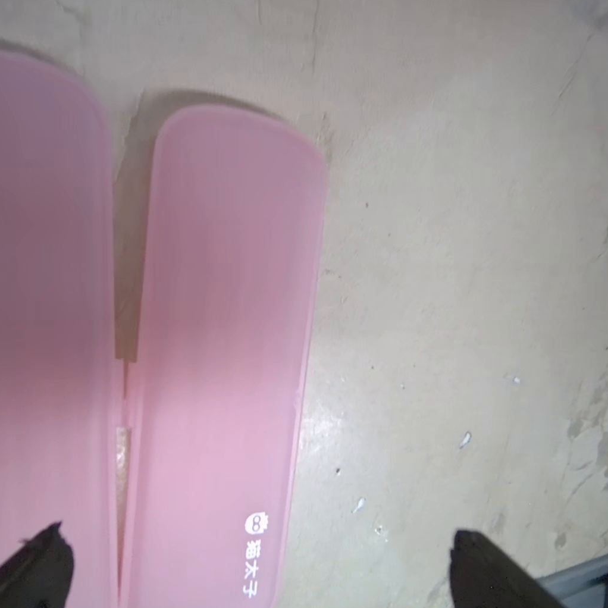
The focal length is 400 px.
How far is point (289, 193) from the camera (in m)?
0.17
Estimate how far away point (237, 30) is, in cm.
16.8
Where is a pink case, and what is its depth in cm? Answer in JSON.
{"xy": [217, 375], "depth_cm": 16.7}
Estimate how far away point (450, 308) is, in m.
0.23
